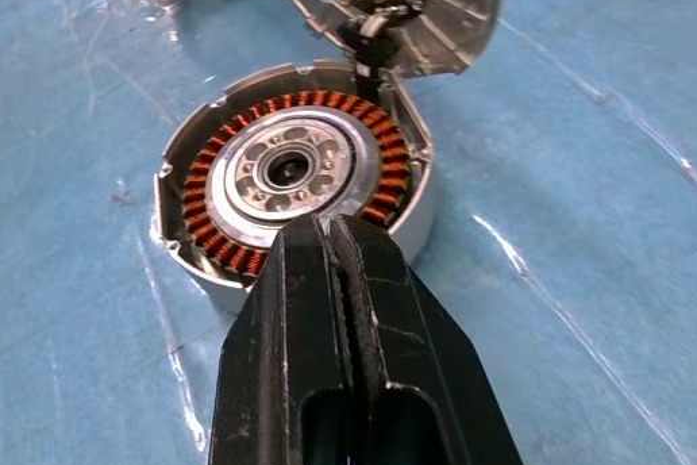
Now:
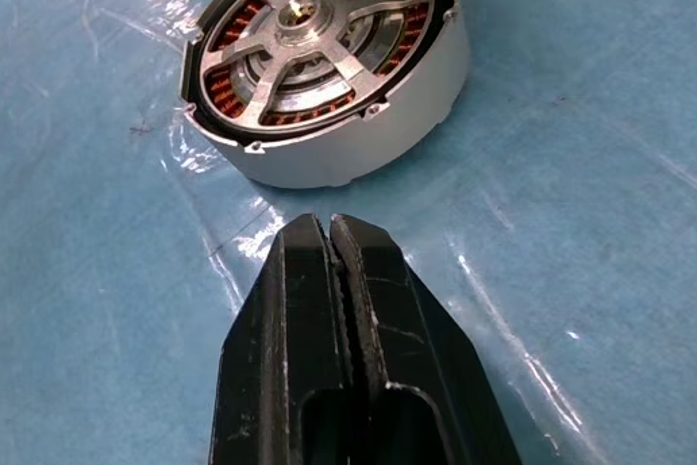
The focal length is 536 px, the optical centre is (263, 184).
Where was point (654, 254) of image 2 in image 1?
[581, 455]
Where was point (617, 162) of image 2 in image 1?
[562, 353]
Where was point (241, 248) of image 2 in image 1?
[201, 353]
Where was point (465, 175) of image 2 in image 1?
hidden
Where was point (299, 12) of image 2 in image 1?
moved
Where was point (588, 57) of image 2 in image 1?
[552, 238]
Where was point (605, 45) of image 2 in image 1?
[569, 230]
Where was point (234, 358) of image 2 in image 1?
on the gripper
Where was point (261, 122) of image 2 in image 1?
moved
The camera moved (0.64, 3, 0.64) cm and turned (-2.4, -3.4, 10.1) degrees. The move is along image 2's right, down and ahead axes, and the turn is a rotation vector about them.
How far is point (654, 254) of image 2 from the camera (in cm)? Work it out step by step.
Same point in image 1: (581, 455)
Lens distortion: small
Without the rotation = (581, 455) rotated by (2.4, 3.4, -10.1) degrees = (662, 374)
Disparity in y = 374 - 254 = 120 px
Pixels from centre = 374 - 184 = 190 px
Depth = (focal length × move down - pixels from centre × move ahead) / disparity = (536 × 3 - 190 × 0.64) / 120 = (1608 - 121.6) / 120 = 1486.4 / 120 = 12.4 cm
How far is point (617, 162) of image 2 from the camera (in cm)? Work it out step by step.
Same point in image 1: (562, 353)
Lens distortion: small
Without the rotation = (562, 353) rotated by (2.4, 3.4, -10.1) degrees = (626, 275)
Disparity in y = 275 - 162 = 113 px
Pixels from centre = 275 - 184 = 91 px
Depth = (focal length × move down - pixels from centre × move ahead) / disparity = (536 × 3 - 91 × 0.64) / 113 = (1608 - 58.24) / 113 = 1549.76 / 113 = 13.7 cm
